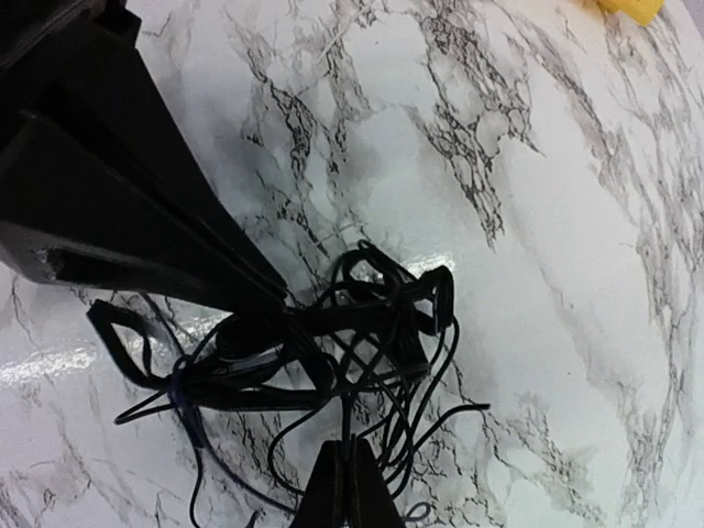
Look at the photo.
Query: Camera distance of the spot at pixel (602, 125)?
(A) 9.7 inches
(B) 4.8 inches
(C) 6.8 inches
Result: (C)
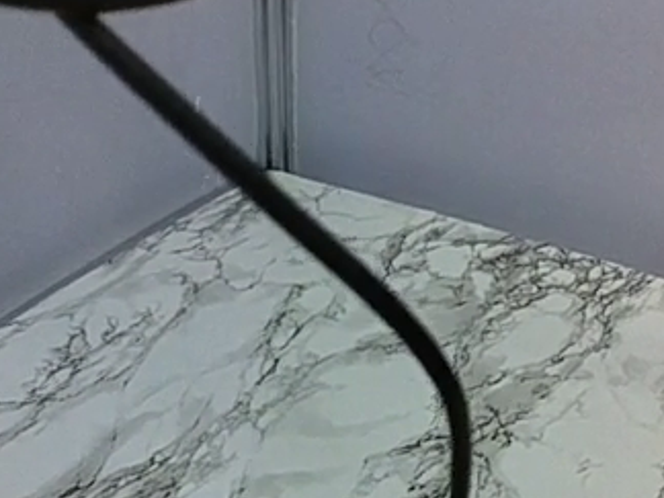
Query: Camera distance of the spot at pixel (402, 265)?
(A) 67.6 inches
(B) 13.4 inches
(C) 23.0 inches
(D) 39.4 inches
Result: (C)
